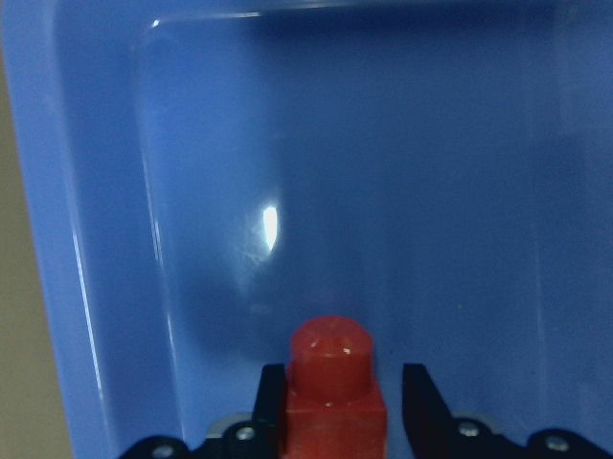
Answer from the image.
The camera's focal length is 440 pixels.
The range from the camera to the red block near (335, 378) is 133mm.
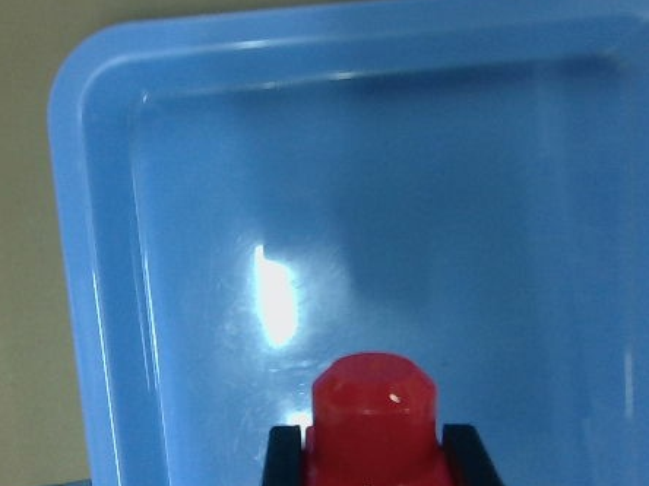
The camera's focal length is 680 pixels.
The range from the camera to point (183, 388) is 311mm.
